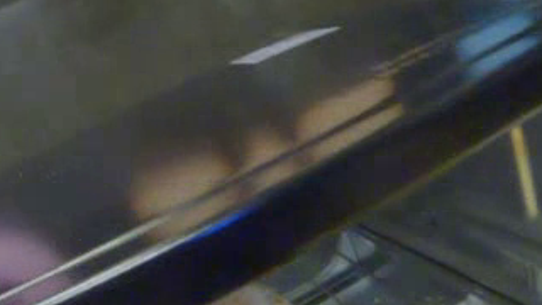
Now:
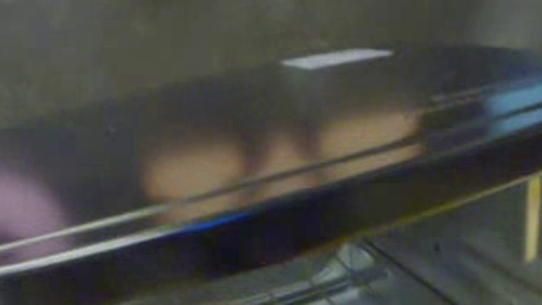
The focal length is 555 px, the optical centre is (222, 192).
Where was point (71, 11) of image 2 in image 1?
[22, 54]
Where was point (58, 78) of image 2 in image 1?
[26, 122]
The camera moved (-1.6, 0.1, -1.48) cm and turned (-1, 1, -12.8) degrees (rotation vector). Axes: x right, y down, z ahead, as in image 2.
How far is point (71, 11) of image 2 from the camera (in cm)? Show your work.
Match in image 1: (22, 54)
Lens distortion: too large to triangulate
Depth by eye ~ 55.2 cm
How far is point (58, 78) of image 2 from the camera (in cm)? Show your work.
Match in image 1: (26, 122)
Lens distortion: too large to triangulate
Depth by eye ~ 57.4 cm
